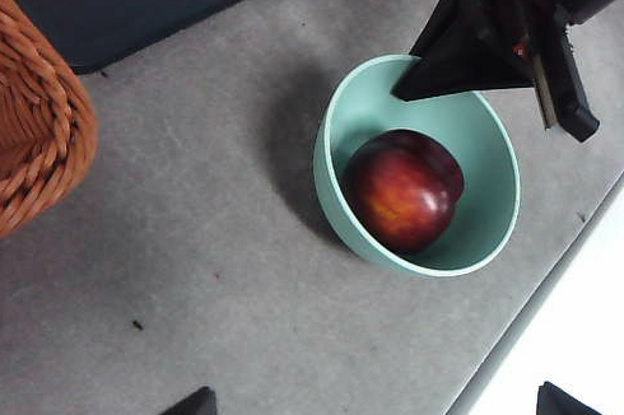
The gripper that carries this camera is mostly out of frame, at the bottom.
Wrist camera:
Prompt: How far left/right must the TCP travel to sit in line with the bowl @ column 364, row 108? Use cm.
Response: Left by 0.9 cm.

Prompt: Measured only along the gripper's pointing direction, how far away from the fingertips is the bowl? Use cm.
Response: 23.2 cm.

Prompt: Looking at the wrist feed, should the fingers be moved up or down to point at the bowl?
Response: Up.

